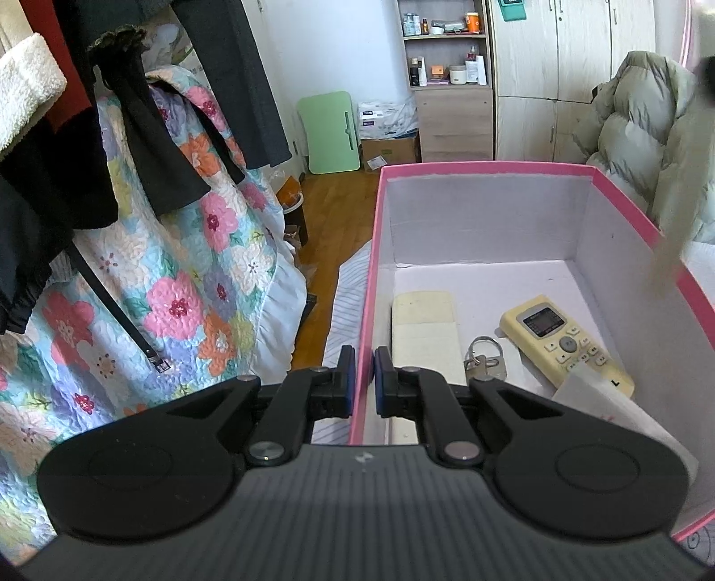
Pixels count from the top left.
Give a pixel on a screen, and its distance along the optical axis in cm.
Answer: (x=543, y=322), 23.8 centimeters
Point to a cream flat remote, then give the depth in cm.
Answer: (x=425, y=331), 25.3 centimeters
